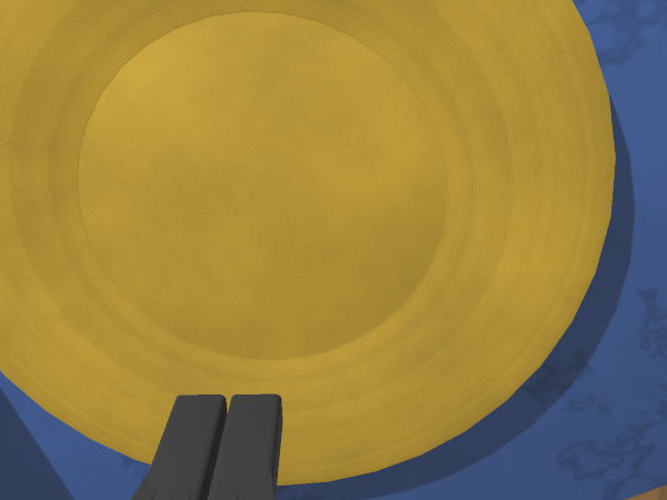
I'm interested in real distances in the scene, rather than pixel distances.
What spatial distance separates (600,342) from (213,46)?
0.20 m

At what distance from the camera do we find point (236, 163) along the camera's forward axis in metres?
0.21

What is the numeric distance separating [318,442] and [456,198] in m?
0.12

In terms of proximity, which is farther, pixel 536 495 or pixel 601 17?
pixel 536 495

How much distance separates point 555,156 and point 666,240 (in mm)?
71

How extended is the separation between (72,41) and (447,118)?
130 mm

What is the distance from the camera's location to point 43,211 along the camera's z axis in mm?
211

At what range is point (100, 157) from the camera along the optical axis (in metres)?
0.21

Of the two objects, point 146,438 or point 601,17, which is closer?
point 601,17

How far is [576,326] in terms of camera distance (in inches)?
9.68

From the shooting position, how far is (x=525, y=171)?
0.663 ft

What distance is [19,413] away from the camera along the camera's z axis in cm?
26.3

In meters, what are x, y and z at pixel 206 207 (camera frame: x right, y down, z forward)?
(-0.049, -0.016, 0.216)

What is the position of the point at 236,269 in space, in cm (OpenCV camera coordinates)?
(-3.9, 0.8, 22.8)

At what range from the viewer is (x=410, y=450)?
9.58 inches

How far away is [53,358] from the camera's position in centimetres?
22.9

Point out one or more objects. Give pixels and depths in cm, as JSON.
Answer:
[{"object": "plate", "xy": [261, 176], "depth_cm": 21.1}]

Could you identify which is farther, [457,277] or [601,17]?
[457,277]
